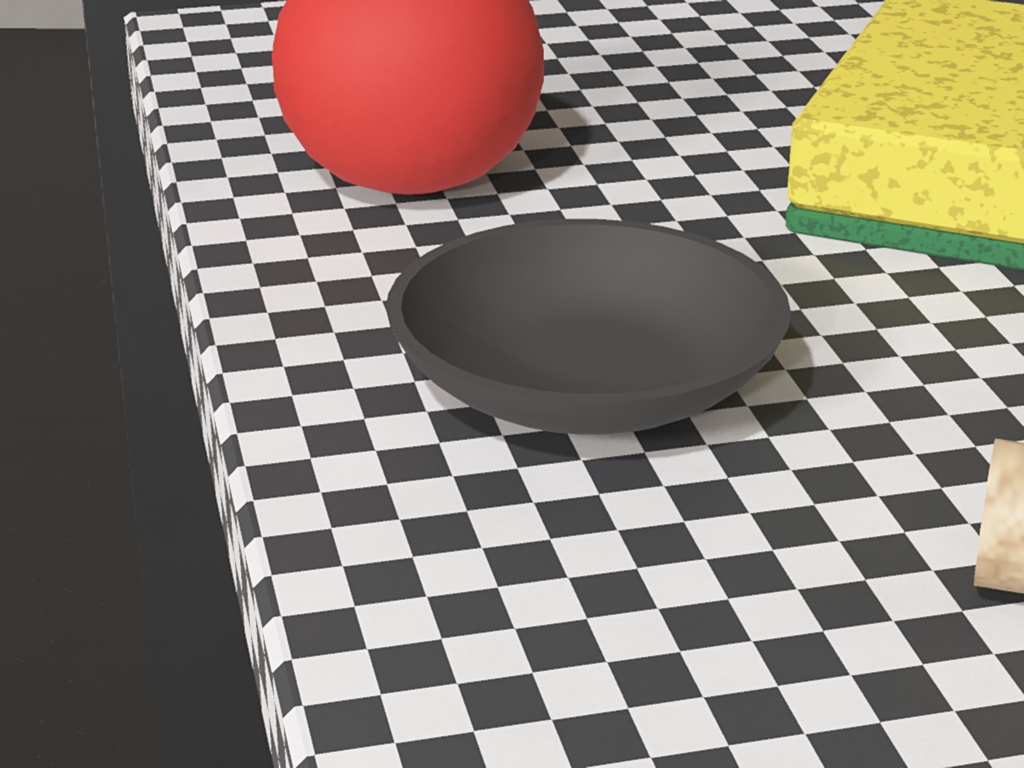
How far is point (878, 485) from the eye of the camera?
0.383 metres

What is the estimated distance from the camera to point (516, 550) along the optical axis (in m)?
0.364

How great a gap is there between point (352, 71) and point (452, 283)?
6.4cm

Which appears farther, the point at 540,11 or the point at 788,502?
the point at 540,11

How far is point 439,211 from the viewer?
48.8 cm

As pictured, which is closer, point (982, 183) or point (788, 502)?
point (788, 502)

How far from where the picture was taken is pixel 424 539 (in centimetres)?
36.7

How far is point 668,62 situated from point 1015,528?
0.266m

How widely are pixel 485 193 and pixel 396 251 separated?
0.124 feet

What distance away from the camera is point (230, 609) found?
781 mm

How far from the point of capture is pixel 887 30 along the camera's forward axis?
1.694ft

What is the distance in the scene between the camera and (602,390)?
0.405 metres

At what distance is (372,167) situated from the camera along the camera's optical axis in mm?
474

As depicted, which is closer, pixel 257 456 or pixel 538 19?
pixel 257 456

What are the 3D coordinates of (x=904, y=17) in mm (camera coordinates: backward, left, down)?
(-525, -99, -92)

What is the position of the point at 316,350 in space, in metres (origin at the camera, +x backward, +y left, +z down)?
(-0.428, 0.040, -0.007)

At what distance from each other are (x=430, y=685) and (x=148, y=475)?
0.432 m
